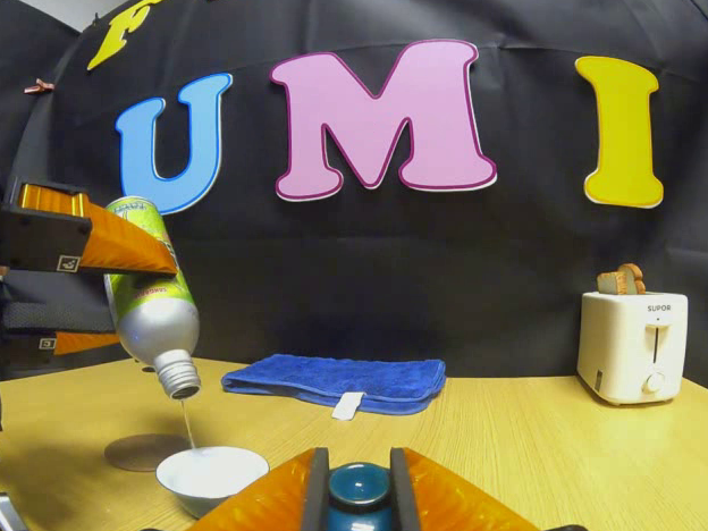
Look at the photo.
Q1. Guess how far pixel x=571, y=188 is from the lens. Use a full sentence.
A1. In this image, the depth of pixel x=571, y=188 is roughly 0.482 m.

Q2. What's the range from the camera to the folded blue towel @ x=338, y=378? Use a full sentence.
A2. The camera is separated from the folded blue towel @ x=338, y=378 by 0.566 m.

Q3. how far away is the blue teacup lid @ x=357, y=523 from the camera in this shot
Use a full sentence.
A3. In camera coordinates, the blue teacup lid @ x=357, y=523 has a depth of 0.091 m.

